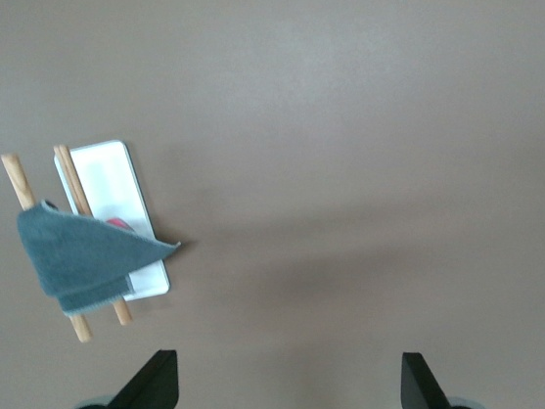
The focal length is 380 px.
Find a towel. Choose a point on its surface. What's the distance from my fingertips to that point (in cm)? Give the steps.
Where the fingertips would meet: pixel (292, 359), depth ≈ 16.4 cm
Towel: pixel (83, 255), depth ≈ 46.8 cm
Ahead = object depth − fingertip depth = 46.8 − 16.4 = 30.4 cm
Right of the fingertips ≈ -27.9 cm
Down from the fingertips ≈ -1.2 cm
Straight-line distance = √(ahead² + right² + down²) = √(30.4² + (-27.9)² + (-1.2)²) = 41.3 cm
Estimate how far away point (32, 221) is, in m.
0.431
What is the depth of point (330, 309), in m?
0.604
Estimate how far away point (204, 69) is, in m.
0.524
